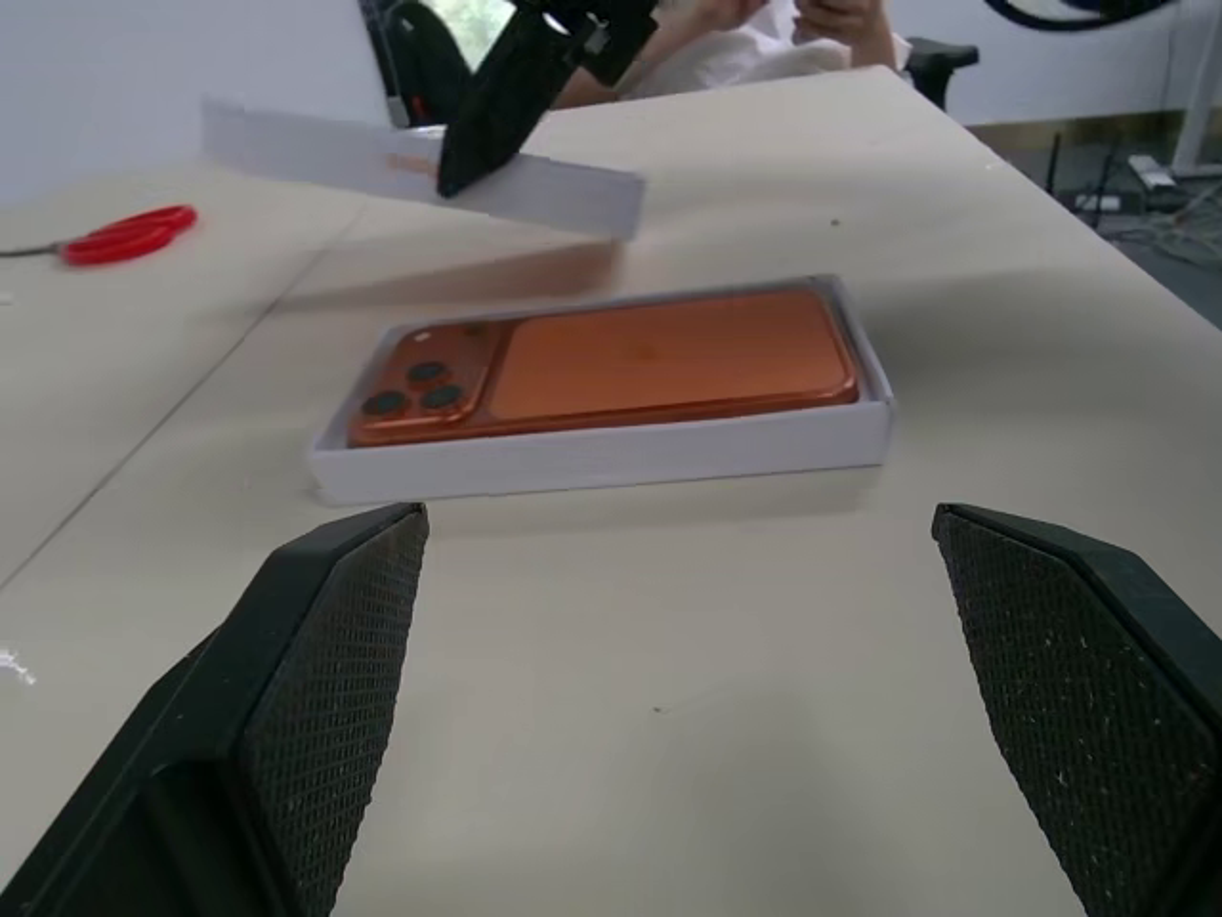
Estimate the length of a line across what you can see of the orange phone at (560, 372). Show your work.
True size ≈ 15.8 cm
Endpoints: (364, 395), (844, 341)
Size in pixels = √((844 - 364)² + (395 - 341)²) = 483 px
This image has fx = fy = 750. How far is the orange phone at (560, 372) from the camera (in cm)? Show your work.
Distance = focal length × true size / size in pixels = 750 × 15.8 / 483 = 24.5 cm
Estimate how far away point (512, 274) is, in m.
0.371
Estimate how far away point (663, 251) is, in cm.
36.3
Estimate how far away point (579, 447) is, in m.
0.222
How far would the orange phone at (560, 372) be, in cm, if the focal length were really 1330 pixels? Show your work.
Distance = focal length × true size / size in pixels = 1330 × 15.8 / 483 = 43.5 cm
